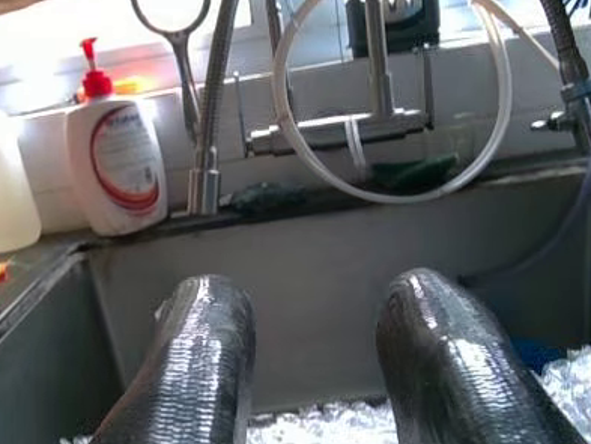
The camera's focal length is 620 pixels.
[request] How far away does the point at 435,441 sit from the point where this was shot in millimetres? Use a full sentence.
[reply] Along the camera's viewing axis, the point at 435,441 is 69 mm out.
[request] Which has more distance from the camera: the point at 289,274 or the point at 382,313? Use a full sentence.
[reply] Depth comparison of the point at 382,313 and the point at 289,274: the farther is the point at 289,274.
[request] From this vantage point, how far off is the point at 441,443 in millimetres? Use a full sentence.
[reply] In camera coordinates, the point at 441,443 has a depth of 68 mm.
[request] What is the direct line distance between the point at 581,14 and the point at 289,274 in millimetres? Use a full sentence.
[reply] The vector from the point at 581,14 to the point at 289,274 has a length of 342 mm.
